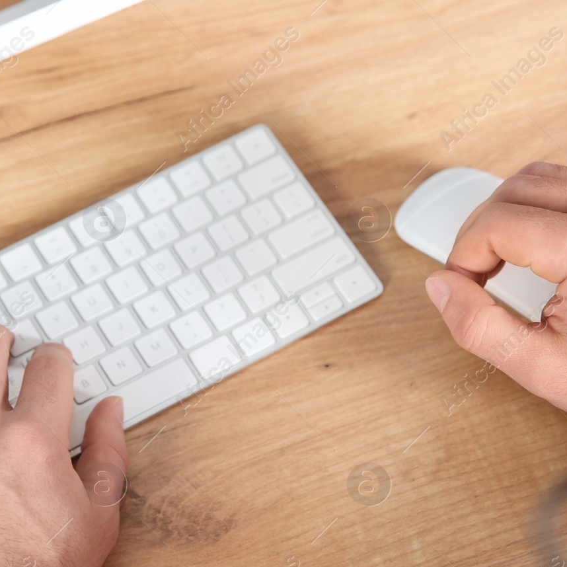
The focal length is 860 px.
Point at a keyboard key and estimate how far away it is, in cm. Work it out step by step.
Pixel: (142, 396)
Endpoints: (68, 433), (192, 372)
Span in pixels = sqrt((192 - 68)^2 + (433 - 372)^2) = 138 px
Actual span: about 6.4 cm
Depth = focal length * actual span / span in pixels = 860 * 6.4 / 138 = 39.9 cm
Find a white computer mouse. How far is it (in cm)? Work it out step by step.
Pixel: (446, 222)
Endpoints: (418, 186), (541, 315)
Span in pixels = sqrt((541 - 418)^2 + (315 - 186)^2) = 178 px
Actual span: about 8.9 cm
Depth = focal length * actual span / span in pixels = 860 * 8.9 / 178 = 43.0 cm
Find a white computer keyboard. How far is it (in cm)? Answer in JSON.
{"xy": [94, 298], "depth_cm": 40.5}
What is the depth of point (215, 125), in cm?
45.4
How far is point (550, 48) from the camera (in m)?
0.474
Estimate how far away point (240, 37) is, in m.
0.469
